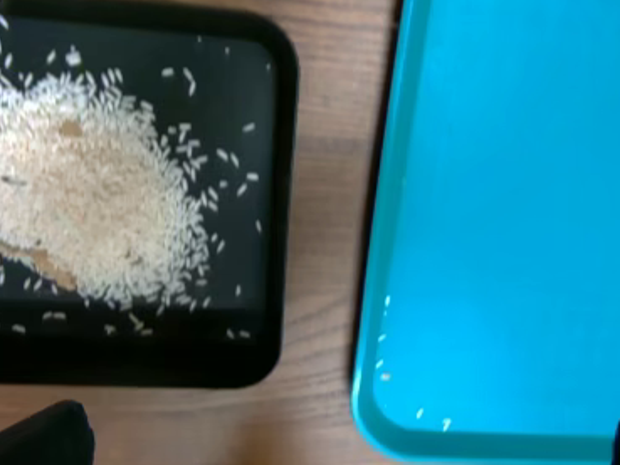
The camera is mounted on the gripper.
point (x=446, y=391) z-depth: 338 mm
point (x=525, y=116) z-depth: 293 mm
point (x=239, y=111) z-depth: 286 mm
